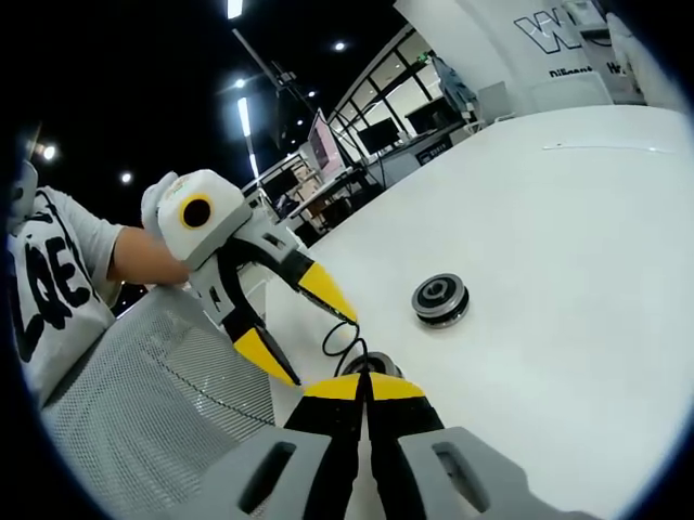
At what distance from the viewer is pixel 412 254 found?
0.269 metres

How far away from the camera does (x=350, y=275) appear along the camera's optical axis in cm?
32.1

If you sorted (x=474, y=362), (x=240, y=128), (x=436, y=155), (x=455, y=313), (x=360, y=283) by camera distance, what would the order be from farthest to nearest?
(x=240, y=128)
(x=436, y=155)
(x=360, y=283)
(x=455, y=313)
(x=474, y=362)

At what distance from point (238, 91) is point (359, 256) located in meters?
3.398

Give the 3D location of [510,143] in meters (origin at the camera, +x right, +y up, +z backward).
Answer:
(0.381, 0.307, -0.418)

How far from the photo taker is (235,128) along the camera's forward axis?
9.447ft

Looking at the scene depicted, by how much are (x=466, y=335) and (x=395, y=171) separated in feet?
7.713

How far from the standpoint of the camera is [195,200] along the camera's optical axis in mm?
130

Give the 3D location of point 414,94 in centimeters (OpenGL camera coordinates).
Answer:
(91.3, 274.2, -283.3)

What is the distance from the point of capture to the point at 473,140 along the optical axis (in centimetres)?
66.1

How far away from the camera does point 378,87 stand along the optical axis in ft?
10.387

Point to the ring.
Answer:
[342,339]

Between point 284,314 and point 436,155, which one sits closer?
point 284,314

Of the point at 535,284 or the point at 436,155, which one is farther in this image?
the point at 436,155

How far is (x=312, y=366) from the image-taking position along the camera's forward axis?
0.200 m

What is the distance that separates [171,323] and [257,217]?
20.0 centimetres

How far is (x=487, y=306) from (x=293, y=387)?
18.1cm

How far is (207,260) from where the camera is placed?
0.166 metres
